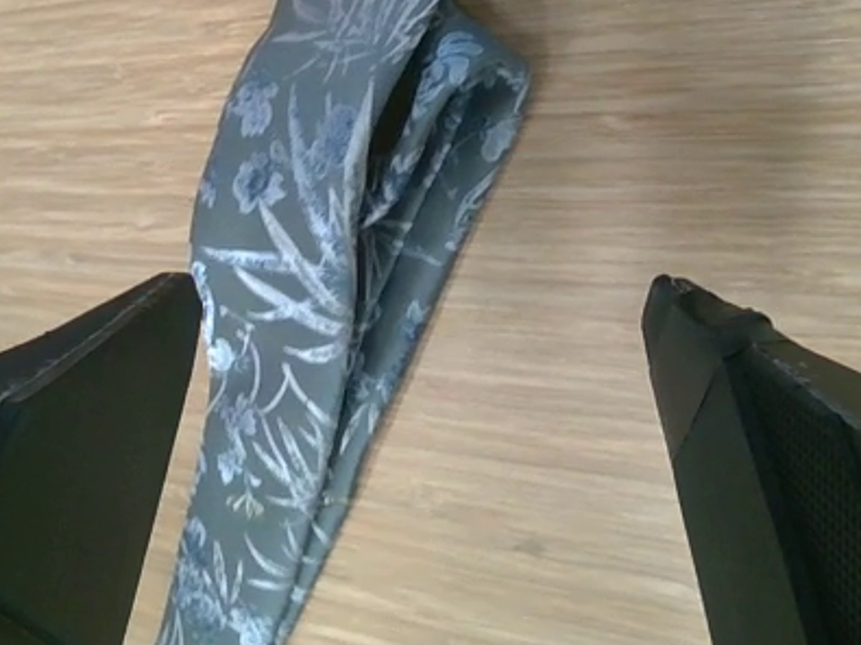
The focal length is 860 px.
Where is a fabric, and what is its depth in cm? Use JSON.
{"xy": [373, 112], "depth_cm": 20.4}
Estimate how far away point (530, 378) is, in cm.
24.2
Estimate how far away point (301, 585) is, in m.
0.28
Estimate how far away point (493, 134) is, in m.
0.23
